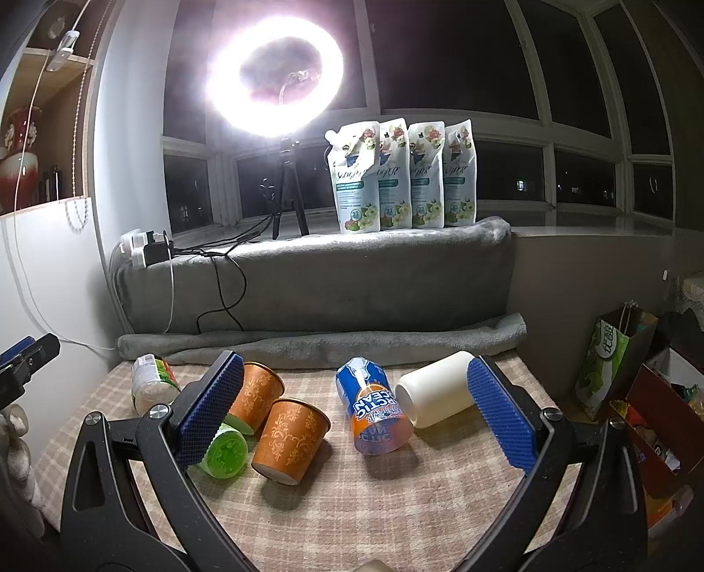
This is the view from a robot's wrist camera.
Prompt: Give a pixel on the grey-blanketed ledge, and its distance along the optical axis in centimeters.
Response: column 352, row 282, 43cm

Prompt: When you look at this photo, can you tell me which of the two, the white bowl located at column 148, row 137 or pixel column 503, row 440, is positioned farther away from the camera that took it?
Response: This photo doesn't show any white bowl.

